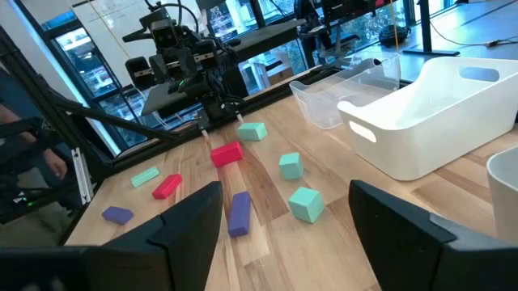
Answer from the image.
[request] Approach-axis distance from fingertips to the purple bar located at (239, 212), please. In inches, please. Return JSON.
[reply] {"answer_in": 8.5}
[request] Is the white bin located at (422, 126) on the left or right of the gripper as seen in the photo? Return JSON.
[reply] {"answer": "right"}
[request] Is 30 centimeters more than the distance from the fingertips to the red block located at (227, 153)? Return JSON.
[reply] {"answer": false}
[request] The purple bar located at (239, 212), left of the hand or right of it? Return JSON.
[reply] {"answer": "left"}
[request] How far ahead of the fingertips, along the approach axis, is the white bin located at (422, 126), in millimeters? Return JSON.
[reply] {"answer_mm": 177}
